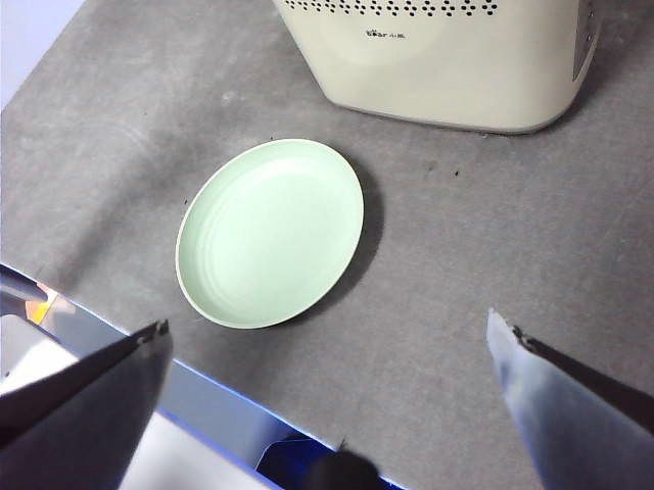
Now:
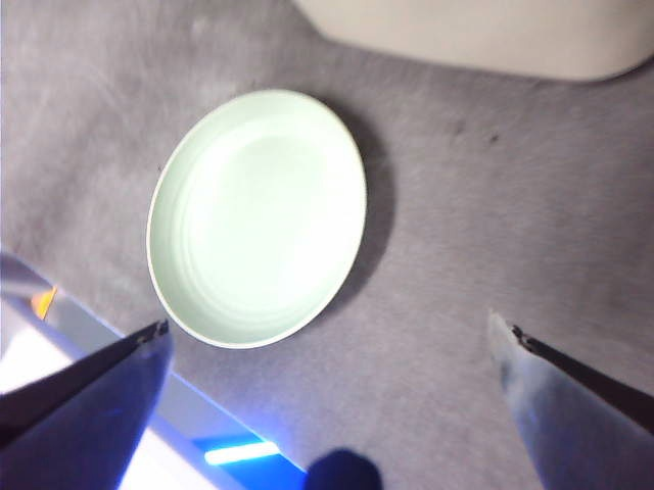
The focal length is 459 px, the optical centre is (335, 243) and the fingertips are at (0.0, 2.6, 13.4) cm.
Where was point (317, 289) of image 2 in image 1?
[318, 282]
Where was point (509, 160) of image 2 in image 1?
[468, 187]
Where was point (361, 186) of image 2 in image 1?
[360, 202]
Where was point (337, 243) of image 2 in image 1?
[338, 246]
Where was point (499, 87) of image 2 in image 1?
[460, 139]
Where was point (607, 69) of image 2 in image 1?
[536, 122]
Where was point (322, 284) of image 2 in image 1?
[323, 277]
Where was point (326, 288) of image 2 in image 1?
[329, 278]
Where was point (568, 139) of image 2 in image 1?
[510, 171]
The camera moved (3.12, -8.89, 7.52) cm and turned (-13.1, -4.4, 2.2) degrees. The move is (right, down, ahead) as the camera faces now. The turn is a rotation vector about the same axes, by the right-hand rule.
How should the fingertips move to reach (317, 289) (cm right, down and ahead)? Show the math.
Match in image 1: (318, 282)
Lens distortion: small
Corrected for the turn = (318, 282) rotated by (13.1, 4.4, -2.2) degrees = (353, 176)
Disparity in y = 176 - 289 = -113 px
Pixels from centre = 176 - 243 = -67 px
Depth = (focal length * move down - pixels from centre * move ahead) / disparity = (459 * (-8.89) - (-67) * 7.52) / (-113) = (-4080.51 - (-503.84)) / (-113) = -3576.67 / (-113) = 31.7 cm
Right of the camera = (x - centre x) * depth / focal length = (317 - 335) * 31.7 / 459 = -1.2 cm
Down from the camera = (y - centre y) * depth / focal length = (289 - 243) * 31.7 / 459 = 3.2 cm
From the fingertips = (right, down, depth) - fingertips = (-1.2, 3.2, 31.7) - (0.0, 2.6, 13.4) = (-1.2, 0.6, 18.3) cm
Between the fingers? no
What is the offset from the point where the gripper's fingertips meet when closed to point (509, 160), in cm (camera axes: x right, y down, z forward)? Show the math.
Match in image 1: (468, 187)
Lens distortion: small
Corrected for the turn = (468, 187) rotated by (13.1, 4.4, -2.2) degrees = (512, 66)
Disparity in y = 66 - 160 = -94 px
Pixels from centre = 66 - 243 = -177 px
Depth = (focal length * move down - pixels from centre * move ahead) / disparity = (459 * (-8.89) - (-177) * 7.52) / (-94) = (-4080.51 - (-1331.04)) / (-94) = -2749.47 / (-94) = 29.2 cm
Right of the camera = (x - centre x) * depth / focal length = (509 - 335) * 29.2 / 459 = 11.1 cm
Down from the camera = (y - centre y) * depth / focal length = (160 - 243) * 29.2 / 459 = -5.3 cm
From the fingertips = (right, down, depth) - fingertips = (11.1, -5.3, 29.2) - (0.0, 2.6, 13.4) = (11.1, -7.9, 15.8) cm
Between the fingers? no
